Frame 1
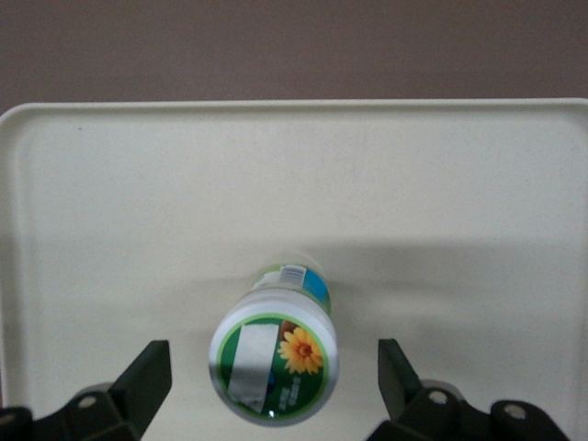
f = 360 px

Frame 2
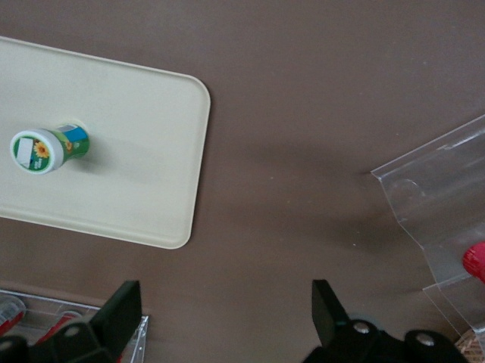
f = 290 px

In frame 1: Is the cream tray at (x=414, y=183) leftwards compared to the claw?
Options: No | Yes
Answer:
No
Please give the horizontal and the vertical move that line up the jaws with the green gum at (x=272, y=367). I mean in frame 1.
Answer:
left by 0.1cm; down by 0.5cm
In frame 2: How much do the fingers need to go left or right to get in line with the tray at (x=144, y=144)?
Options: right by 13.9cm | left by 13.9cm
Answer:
left by 13.9cm
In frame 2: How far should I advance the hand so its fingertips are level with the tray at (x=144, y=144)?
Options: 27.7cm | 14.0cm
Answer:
27.7cm
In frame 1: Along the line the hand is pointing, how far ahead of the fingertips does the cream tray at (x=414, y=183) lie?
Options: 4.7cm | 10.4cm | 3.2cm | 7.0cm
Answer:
7.0cm
